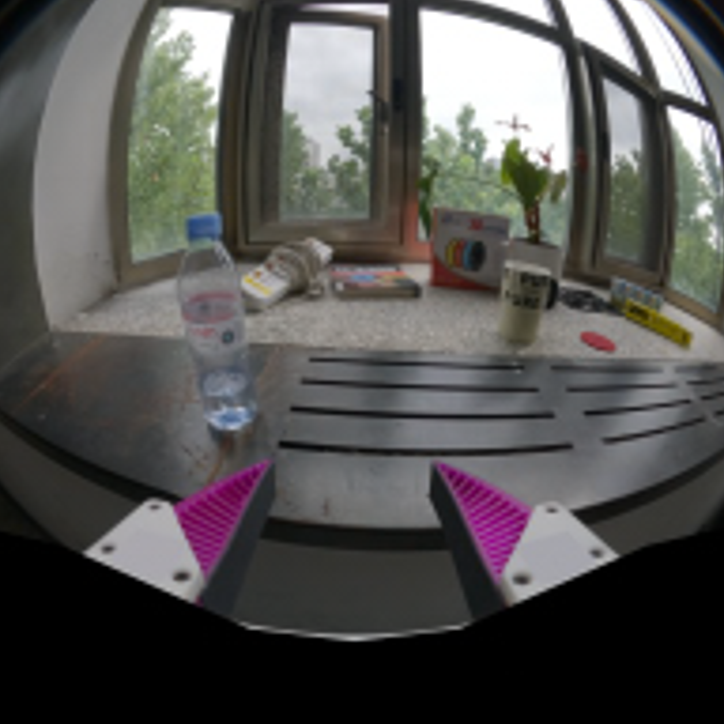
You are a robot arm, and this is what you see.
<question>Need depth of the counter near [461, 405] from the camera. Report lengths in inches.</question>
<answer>About 15.0 inches from the camera.</answer>
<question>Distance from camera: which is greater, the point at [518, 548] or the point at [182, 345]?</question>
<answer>My answer is the point at [182, 345].</answer>
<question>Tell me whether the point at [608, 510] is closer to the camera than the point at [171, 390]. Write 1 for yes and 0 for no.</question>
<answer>1</answer>
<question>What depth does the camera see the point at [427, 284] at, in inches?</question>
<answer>Its depth is about 33.8 inches.</answer>
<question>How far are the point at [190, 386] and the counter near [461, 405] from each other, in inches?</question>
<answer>~13.6 inches</answer>
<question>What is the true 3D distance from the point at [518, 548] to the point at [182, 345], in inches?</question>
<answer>roughly 21.5 inches</answer>
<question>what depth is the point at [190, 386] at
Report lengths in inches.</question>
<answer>Estimated at 15.5 inches.</answer>
